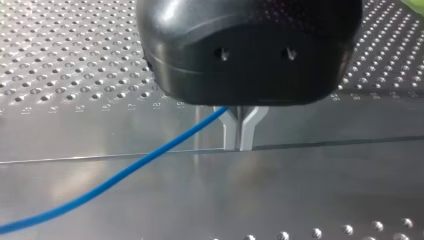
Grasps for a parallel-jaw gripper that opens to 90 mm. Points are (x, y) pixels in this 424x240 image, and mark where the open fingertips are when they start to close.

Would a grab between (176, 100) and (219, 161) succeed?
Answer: No

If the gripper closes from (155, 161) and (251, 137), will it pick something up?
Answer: No

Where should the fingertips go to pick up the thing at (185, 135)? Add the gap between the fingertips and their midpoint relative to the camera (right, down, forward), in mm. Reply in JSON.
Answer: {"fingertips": [[150, 152], [240, 115]], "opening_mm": 78, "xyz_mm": [-12, 2, 226]}

